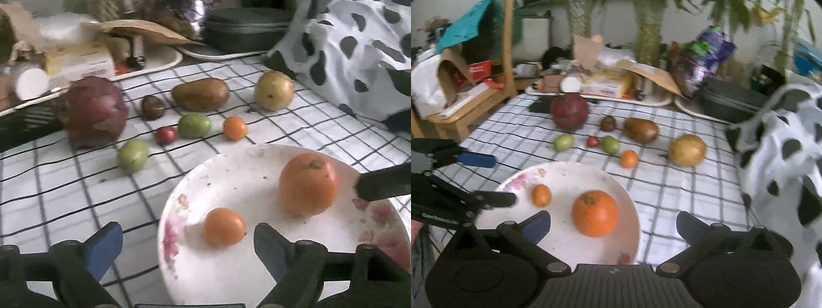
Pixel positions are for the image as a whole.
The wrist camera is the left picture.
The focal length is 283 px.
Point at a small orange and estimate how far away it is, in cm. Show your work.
Pixel: (235, 128)
Edge pixels: (235, 115), (235, 142)
Size in the image = 142 - 115 = 27 px
Real size ≈ 2.9 cm
Distance from the camera = focal length * real size / size in the image = 283 * 2.9 / 27 = 30.4 cm
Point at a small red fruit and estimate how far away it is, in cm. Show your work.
Pixel: (166, 135)
Edge pixels: (155, 138), (178, 132)
Size in the image = sqrt((178 - 155)^2 + (138 - 132)^2) = 24 px
Real size ≈ 2.6 cm
Distance from the camera = focal length * real size / size in the image = 283 * 2.6 / 24 = 30.7 cm
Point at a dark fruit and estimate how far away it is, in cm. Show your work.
Pixel: (152, 106)
Edge pixels: (140, 108), (166, 108)
Size in the image = 166 - 140 = 26 px
Real size ≈ 3.3 cm
Distance from the camera = focal length * real size / size in the image = 283 * 3.3 / 26 = 35.9 cm
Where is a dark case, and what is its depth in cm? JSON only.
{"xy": [248, 28], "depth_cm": 44.9}
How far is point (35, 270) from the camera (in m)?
0.08
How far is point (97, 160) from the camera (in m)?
0.29
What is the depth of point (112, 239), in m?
0.12
